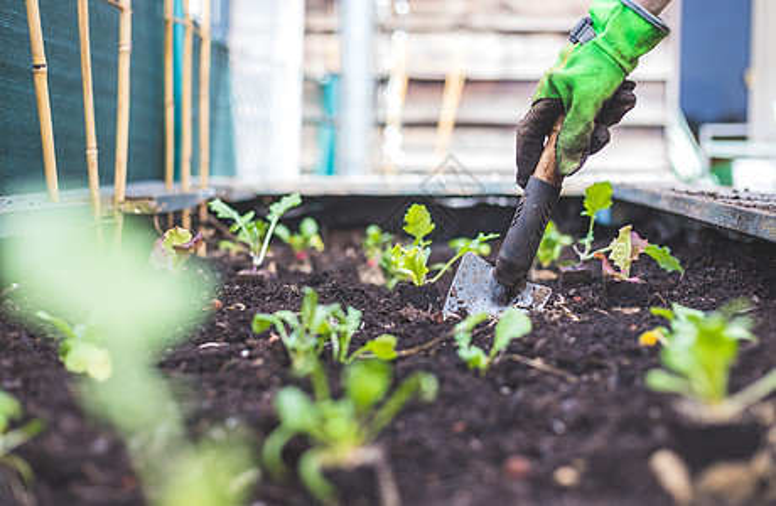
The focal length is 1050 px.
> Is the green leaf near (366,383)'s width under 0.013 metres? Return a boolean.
false
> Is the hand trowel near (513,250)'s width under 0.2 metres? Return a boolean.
true
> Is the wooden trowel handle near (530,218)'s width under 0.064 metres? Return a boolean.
true
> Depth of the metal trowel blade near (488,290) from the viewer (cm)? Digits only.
98.2
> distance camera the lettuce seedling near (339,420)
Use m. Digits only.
0.607
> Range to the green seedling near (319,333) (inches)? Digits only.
31.1
